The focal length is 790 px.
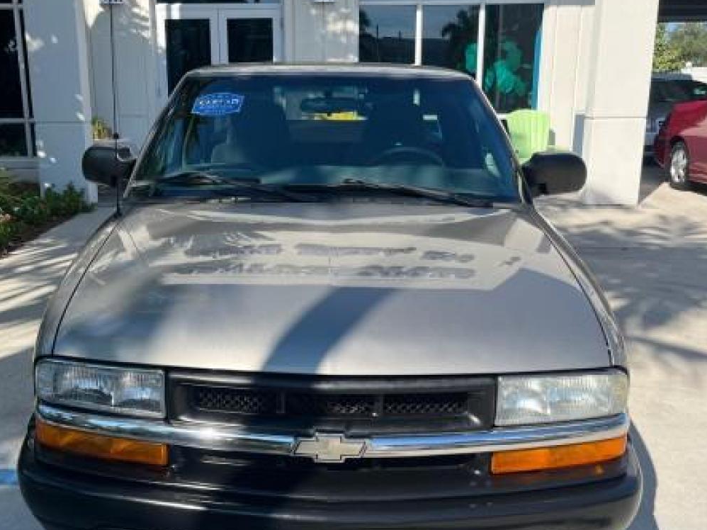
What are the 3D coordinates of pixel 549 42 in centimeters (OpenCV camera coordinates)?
(318, -363, 1324)

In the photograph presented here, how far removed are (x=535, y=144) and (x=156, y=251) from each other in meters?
11.1

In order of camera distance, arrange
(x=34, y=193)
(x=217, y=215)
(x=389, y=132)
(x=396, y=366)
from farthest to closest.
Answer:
1. (x=34, y=193)
2. (x=389, y=132)
3. (x=217, y=215)
4. (x=396, y=366)

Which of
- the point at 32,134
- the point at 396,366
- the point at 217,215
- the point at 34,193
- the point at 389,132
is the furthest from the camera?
the point at 32,134

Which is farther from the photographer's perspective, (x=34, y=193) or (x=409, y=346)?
(x=34, y=193)

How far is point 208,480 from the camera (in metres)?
2.25

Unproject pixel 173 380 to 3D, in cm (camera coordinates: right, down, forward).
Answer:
(-52, 33, 222)

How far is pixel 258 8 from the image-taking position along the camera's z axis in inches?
512

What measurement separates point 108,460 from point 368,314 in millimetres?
893

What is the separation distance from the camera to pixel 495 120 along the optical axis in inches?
154

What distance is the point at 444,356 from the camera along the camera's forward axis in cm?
222

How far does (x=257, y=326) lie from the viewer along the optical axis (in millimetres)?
2256

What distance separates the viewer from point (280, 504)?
2.18m

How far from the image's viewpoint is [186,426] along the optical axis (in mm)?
2239

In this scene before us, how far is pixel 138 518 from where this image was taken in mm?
2214

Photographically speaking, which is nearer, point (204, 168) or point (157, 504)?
point (157, 504)

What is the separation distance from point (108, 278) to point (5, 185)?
25.6 feet

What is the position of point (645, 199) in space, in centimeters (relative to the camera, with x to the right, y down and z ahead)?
(428, -96, 1200)

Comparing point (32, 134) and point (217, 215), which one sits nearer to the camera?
point (217, 215)

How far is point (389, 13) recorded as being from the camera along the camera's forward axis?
43.2 feet

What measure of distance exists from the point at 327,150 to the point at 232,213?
68 cm

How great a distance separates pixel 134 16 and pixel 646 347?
990 centimetres

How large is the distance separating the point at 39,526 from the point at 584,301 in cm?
235
